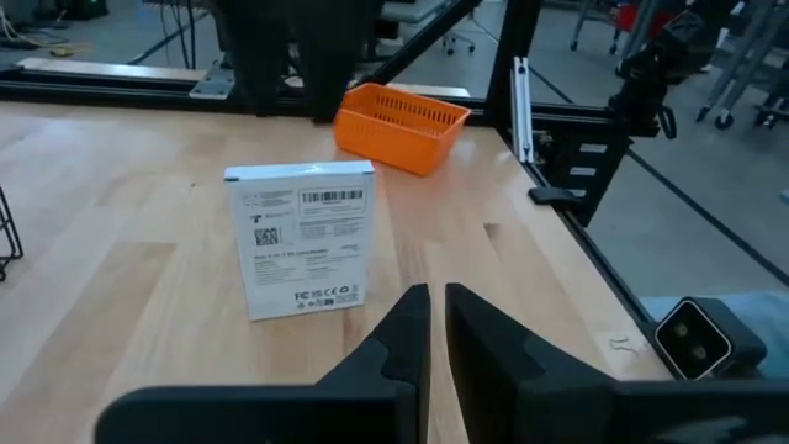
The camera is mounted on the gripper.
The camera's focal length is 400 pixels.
Let's figure out how wide the flat white box at pixel [302, 237] is. No need to be exact. Tell me briefly. Roughly 8 cm.
How far away from the viewer does the flat white box at pixel [302, 237] sit? No need to be exact. Tell me briefly. Approximately 25 cm.
